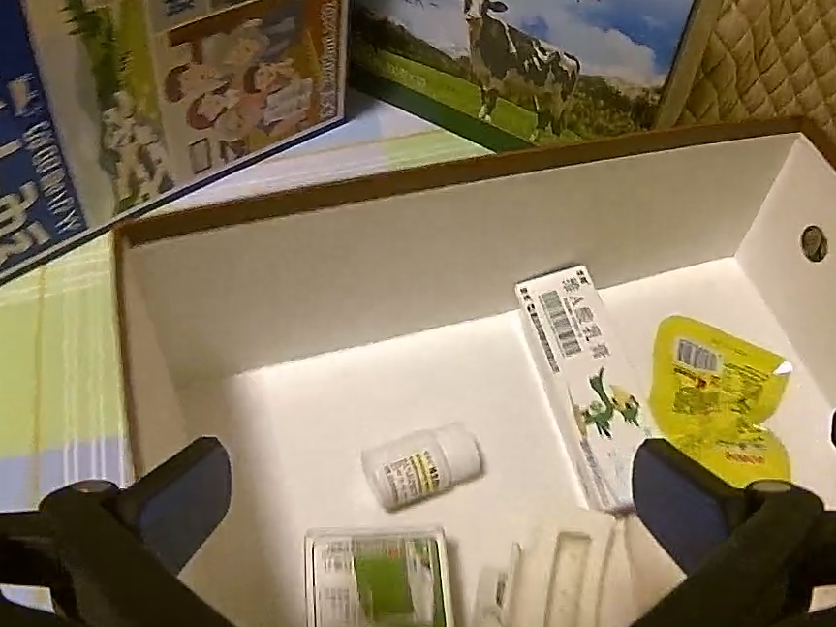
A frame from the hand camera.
- the bottle width estimate (millimeters): 28
- longest side of the bottle (millimeters): 51
- direct distance the bottle at (420, 464)–the box at (81, 14) (millimeters): 258
- depth to the bottle (millimeters): 302
